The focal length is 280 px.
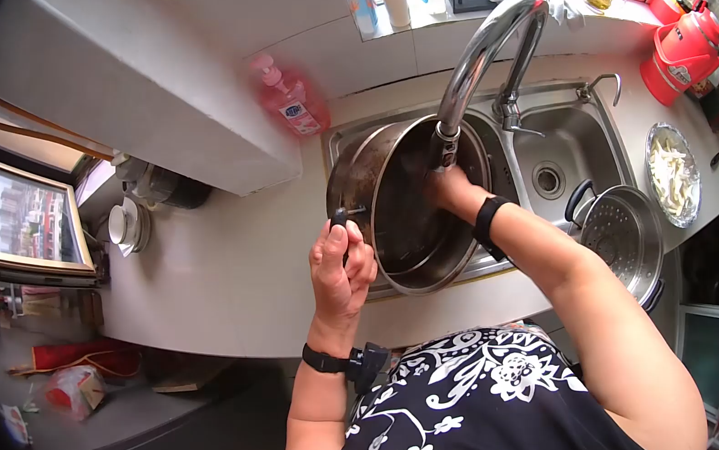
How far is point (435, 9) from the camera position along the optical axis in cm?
42.9

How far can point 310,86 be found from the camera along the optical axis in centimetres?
53.3

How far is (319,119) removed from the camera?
1.958 ft

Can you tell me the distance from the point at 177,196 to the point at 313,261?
0.491 m

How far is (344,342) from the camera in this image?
333mm

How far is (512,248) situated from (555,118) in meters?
0.567

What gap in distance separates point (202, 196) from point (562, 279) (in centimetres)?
74.8

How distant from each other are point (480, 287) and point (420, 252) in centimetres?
14.9

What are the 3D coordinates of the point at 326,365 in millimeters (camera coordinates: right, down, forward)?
(-43, 178, 323)

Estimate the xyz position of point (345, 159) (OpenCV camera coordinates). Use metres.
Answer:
(-0.021, -0.095, 0.401)

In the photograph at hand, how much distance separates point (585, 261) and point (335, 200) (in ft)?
1.073

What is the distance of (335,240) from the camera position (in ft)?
0.934

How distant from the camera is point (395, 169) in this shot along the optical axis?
0.503 metres

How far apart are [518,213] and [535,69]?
0.515 meters

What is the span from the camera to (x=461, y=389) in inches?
9.57

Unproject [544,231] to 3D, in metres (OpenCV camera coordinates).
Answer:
(0.215, 0.010, 0.277)

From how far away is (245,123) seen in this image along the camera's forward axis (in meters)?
0.440

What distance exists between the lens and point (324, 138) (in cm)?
65.3
